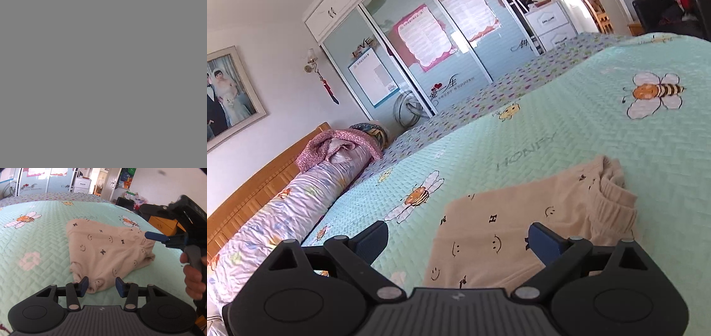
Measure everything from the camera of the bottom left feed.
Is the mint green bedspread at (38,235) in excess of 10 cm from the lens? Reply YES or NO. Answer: YES
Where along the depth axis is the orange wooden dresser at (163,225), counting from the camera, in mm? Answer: Close to 1035 mm.
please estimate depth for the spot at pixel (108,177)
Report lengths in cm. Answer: Its depth is about 226 cm.
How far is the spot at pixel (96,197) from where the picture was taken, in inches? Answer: Roughly 47 in from the viewpoint.
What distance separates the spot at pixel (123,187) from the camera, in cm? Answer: Approximately 213 cm.
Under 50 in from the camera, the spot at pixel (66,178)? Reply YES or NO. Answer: NO
